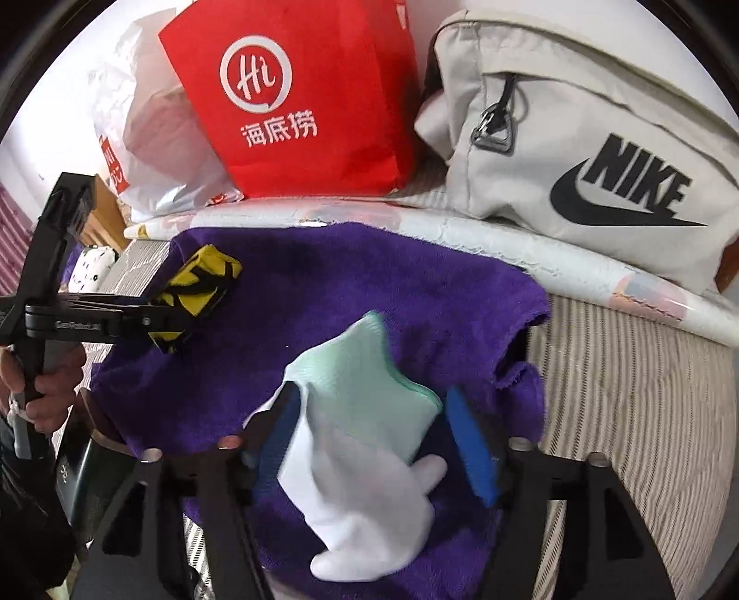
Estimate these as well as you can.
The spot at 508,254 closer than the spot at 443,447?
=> no
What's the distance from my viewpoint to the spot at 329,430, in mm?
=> 114 mm
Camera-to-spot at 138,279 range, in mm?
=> 302 mm
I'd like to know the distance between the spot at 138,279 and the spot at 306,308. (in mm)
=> 308 mm
